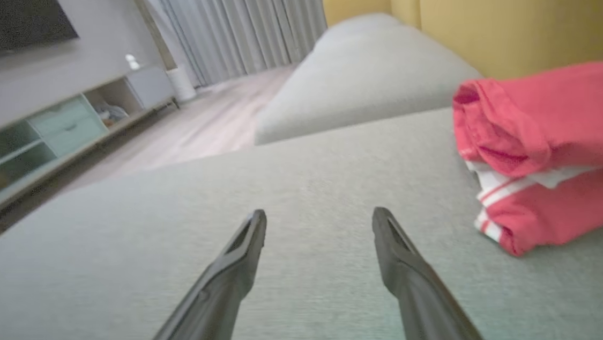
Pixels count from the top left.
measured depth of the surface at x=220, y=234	24.4 centimetres
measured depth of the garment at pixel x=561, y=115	16.6 centimetres
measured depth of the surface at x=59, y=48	226.6 centimetres
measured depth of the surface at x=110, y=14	278.5 centimetres
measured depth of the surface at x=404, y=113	55.0 centimetres
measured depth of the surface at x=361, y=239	19.2 centimetres
